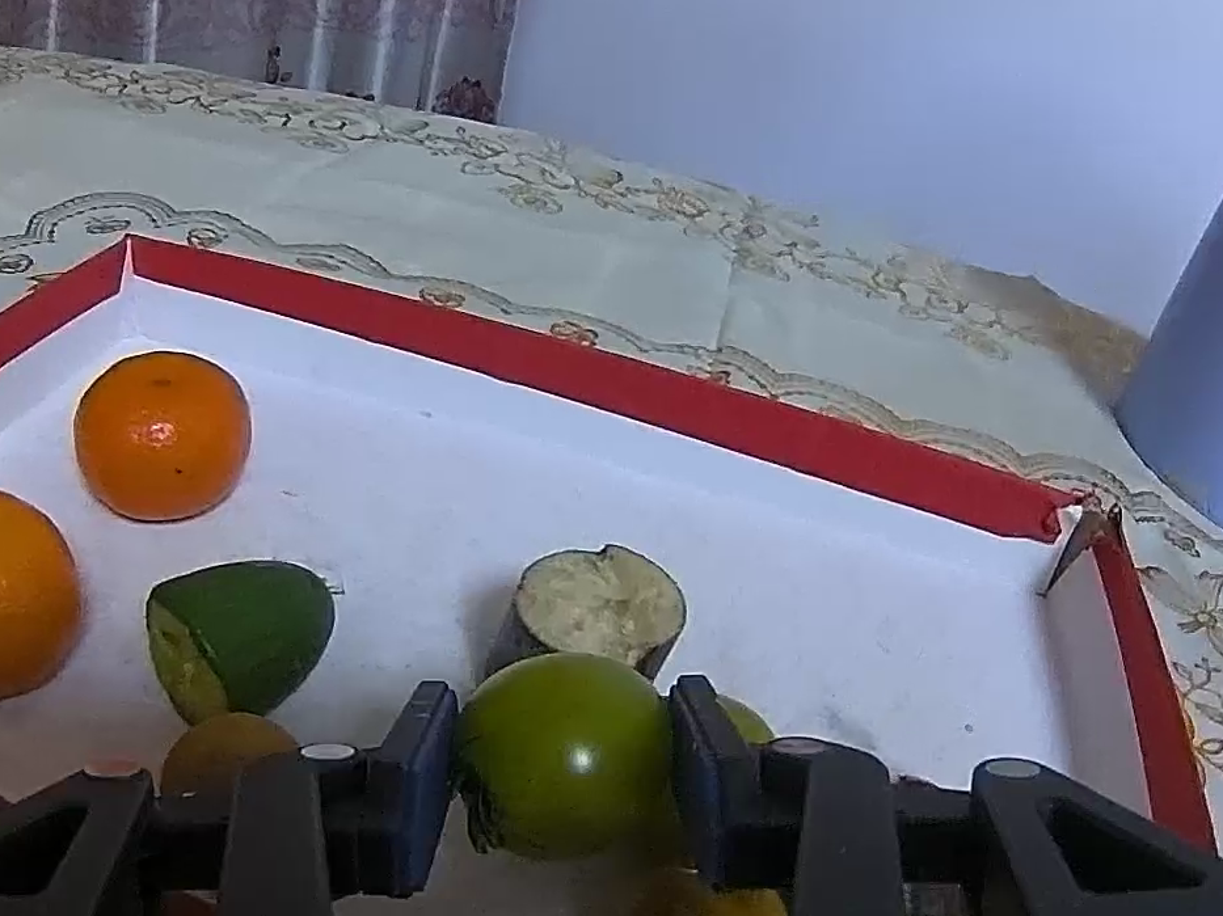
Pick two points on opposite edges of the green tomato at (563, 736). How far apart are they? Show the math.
Real span ≈ 2.8 cm
Edges: (563, 654), (563, 857)
Apparent span = 857 - 654 = 203 px
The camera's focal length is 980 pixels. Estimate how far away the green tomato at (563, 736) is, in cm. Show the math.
Distance from the camera = focal length × real span / apparent span = 980 × 2.8 / 203 = 13.5 cm
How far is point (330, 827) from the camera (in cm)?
9.0
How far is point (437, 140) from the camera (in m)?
0.539
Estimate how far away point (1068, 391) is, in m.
0.442
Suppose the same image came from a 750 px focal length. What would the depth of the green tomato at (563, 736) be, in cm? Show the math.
Distance from the camera = focal length × real span / apparent span = 750 × 2.8 / 203 = 10.3 cm
